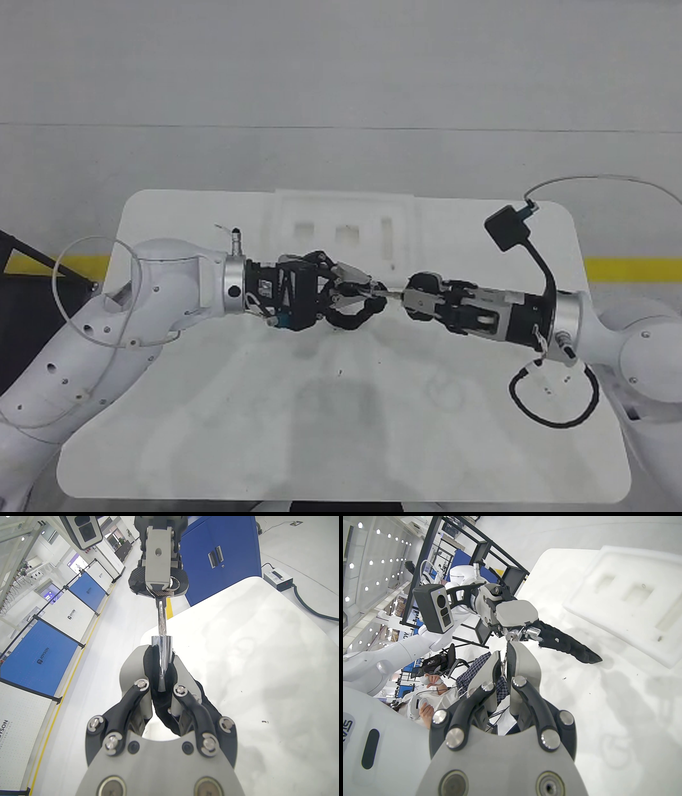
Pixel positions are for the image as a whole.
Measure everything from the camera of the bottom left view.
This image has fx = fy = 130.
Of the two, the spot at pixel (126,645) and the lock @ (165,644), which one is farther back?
the spot at pixel (126,645)
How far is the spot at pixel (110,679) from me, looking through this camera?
about 1.76 m
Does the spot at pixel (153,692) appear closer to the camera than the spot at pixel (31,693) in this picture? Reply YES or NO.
YES
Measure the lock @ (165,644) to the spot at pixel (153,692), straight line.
about 0.04 m
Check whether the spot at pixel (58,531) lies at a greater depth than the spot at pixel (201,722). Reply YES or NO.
YES
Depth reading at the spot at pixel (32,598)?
about 3.57 m
